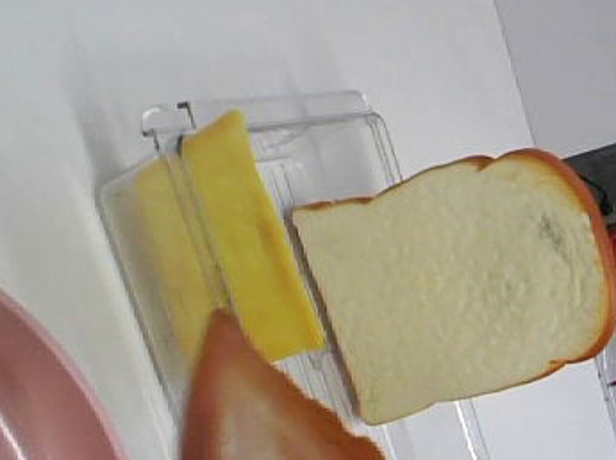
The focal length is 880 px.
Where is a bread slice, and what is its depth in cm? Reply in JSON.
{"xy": [468, 280], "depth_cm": 37.9}
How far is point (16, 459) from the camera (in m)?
0.266
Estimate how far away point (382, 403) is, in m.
0.412
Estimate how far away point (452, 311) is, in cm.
38.4
